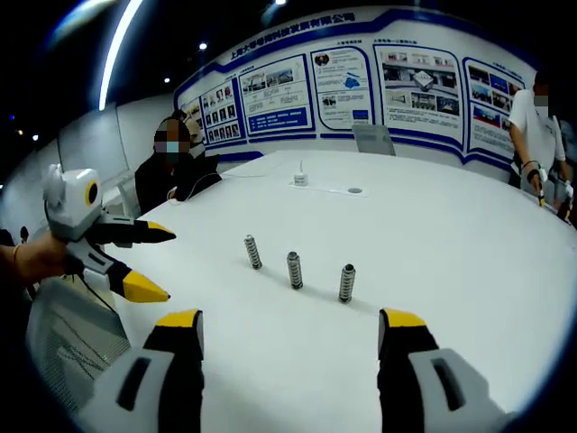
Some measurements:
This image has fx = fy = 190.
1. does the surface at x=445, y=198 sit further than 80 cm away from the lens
no
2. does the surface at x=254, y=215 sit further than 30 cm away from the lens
yes
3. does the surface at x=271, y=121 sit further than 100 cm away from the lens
yes
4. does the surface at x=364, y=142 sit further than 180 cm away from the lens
no
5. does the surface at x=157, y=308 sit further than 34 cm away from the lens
no
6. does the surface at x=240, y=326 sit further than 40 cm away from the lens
no
